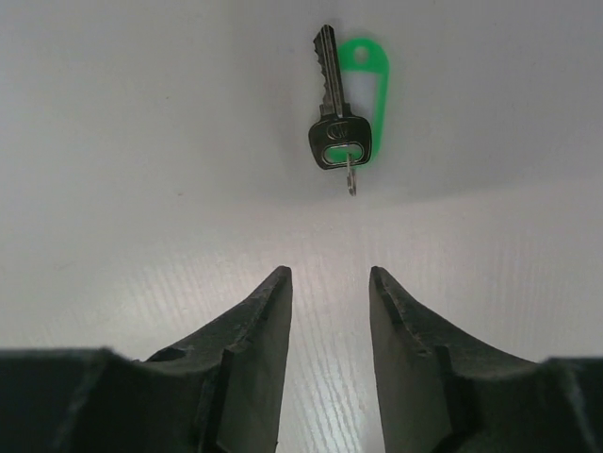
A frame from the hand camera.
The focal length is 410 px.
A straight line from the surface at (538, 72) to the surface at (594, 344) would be 13.7 cm long.
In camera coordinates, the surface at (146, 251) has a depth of 19.1 cm.
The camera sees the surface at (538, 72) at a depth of 14.7 cm.
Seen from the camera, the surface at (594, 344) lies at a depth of 18.9 cm.
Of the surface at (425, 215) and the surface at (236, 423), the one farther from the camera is the surface at (425, 215).
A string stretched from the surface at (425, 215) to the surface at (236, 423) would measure 13.0 cm.
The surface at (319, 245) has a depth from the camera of 18.3 cm.
